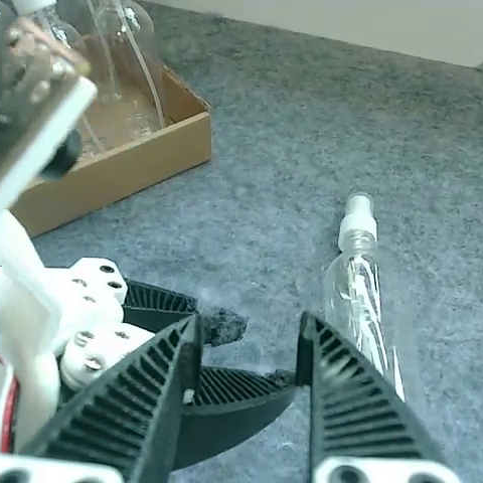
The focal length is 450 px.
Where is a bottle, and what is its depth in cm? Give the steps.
Position in the image: (353, 306)
Opposite edges: (325, 306), (379, 297)
Span in the image = sqrt((379 - 325)^2 + (306 - 297)^2) = 55 px
Actual span ≈ 3.2 cm
Distance = focal length * actual span / span in the image = 450 * 3.2 / 55 = 26.2 cm
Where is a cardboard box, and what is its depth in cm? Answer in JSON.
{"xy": [103, 178], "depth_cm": 28.6}
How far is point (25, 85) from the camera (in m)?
0.088
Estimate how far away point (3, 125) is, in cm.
8.6
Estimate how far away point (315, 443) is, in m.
0.079
